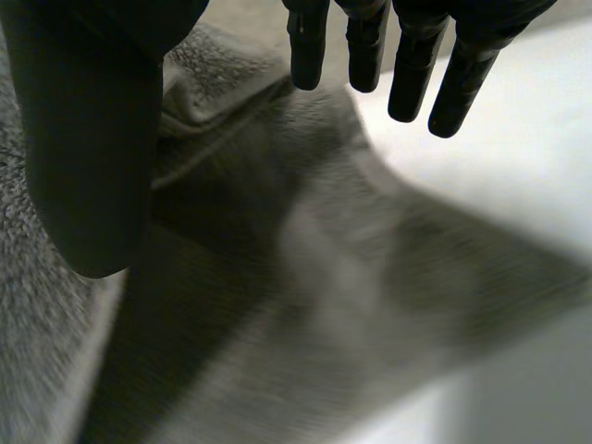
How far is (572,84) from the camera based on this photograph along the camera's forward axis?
39.1 centimetres

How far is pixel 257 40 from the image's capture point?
2.271 ft

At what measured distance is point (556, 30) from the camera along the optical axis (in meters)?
0.495
